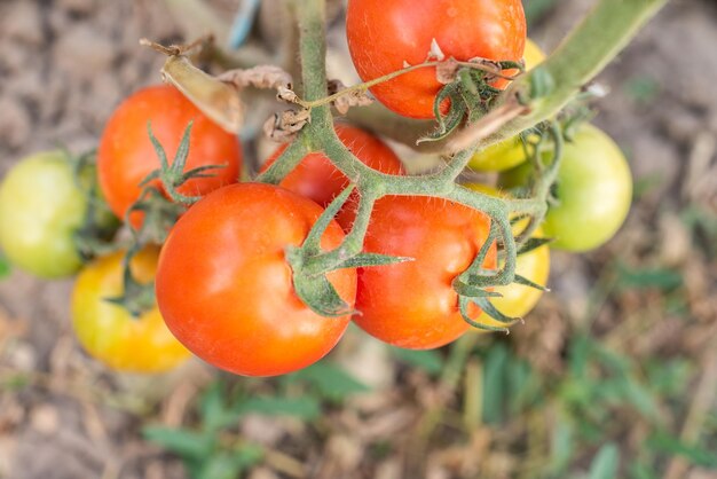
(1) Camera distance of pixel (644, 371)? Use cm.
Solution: 59.1 cm
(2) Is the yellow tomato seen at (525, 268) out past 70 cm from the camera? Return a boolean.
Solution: false
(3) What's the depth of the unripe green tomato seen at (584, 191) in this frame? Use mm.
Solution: 399 mm
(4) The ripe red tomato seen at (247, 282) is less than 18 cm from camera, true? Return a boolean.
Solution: false
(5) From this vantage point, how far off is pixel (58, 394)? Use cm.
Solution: 53.5 cm
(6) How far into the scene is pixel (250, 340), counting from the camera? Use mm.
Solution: 305 mm
